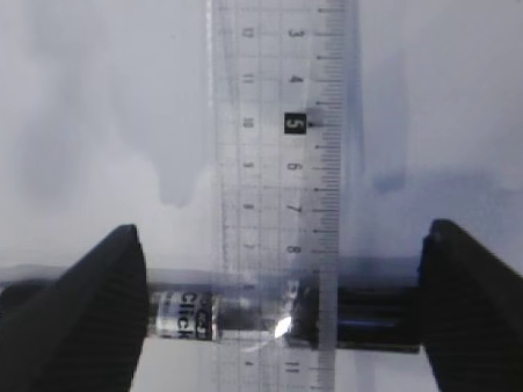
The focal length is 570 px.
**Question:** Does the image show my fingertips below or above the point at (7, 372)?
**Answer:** above

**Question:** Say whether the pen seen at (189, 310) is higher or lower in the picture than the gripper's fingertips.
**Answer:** lower

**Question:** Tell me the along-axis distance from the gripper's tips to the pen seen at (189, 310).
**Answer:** 0.5 inches

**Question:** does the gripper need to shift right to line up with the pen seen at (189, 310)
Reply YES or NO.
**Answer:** NO

